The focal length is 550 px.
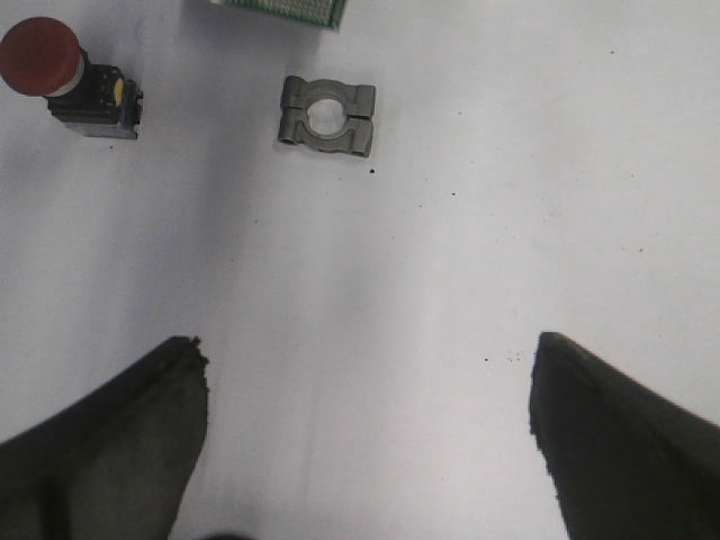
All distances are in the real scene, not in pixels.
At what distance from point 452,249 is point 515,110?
3.47 inches

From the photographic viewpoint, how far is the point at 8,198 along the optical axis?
0.327 metres

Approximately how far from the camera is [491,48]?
1.063 ft

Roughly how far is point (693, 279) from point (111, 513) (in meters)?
0.307

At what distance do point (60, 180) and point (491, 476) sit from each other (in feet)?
0.963

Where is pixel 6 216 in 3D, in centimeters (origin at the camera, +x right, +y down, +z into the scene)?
(-20.7, -1.7, 32.5)

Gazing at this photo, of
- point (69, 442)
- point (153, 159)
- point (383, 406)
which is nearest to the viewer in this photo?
point (69, 442)

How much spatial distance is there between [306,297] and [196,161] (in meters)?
0.103

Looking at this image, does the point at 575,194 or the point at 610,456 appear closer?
the point at 610,456

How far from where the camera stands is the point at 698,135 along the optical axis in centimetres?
30.9

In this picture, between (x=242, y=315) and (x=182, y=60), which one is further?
(x=182, y=60)

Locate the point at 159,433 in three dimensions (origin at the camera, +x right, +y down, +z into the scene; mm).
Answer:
(-33, 31, 90)

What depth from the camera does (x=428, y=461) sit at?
292mm

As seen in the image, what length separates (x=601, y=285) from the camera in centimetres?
30.0

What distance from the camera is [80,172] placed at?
1.071 ft

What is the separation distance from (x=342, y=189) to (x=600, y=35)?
173mm

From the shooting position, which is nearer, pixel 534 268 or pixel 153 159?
pixel 534 268

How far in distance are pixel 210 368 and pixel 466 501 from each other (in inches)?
6.03

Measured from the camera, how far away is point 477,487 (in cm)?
28.9

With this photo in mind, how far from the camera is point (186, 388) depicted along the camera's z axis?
9.9cm

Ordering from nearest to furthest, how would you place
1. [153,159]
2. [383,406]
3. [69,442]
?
[69,442] < [383,406] < [153,159]

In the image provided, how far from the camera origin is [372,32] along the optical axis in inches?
13.00

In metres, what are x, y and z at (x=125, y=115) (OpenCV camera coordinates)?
(-0.132, -0.072, 0.310)
